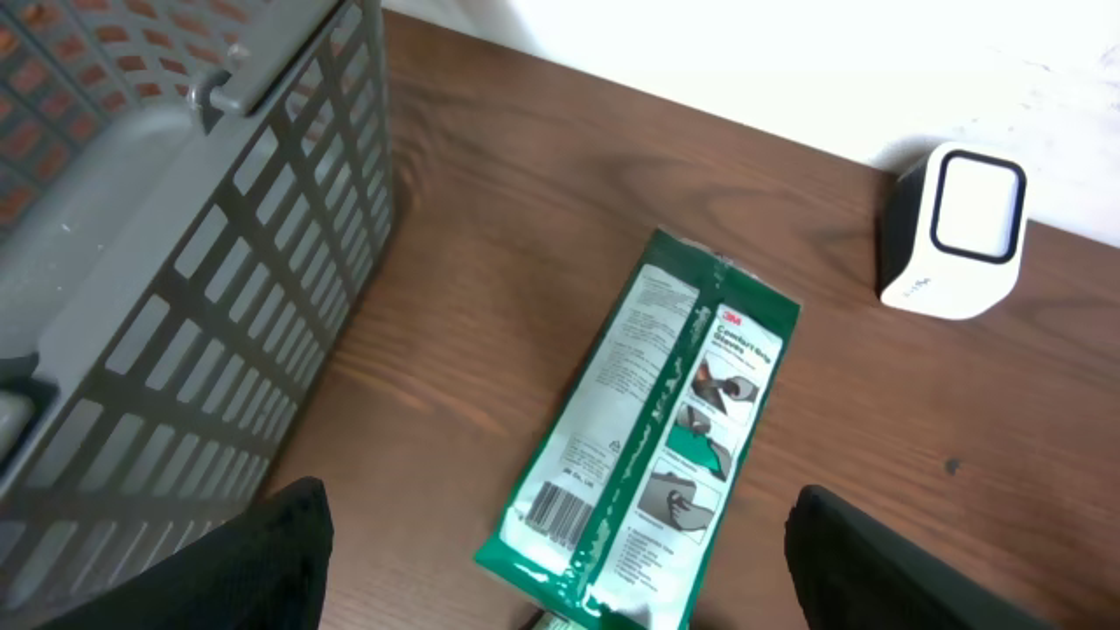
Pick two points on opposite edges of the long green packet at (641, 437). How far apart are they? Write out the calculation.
True size ≈ 13.2 cm
Endpoints: (568, 396), (732, 487)
Apparent size = sqrt((732 - 568)^2 + (487 - 396)^2) = 188 px
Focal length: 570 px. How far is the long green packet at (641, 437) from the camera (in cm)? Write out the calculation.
Distance = focal length * true size / apparent size = 570 * 13.2 / 188 = 40.0 cm
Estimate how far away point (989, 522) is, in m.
0.430
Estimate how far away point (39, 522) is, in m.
0.158
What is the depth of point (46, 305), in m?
0.396
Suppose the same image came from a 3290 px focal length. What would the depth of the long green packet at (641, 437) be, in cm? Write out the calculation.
Distance = focal length * true size / apparent size = 3290 * 13.2 / 188 = 231.0 cm
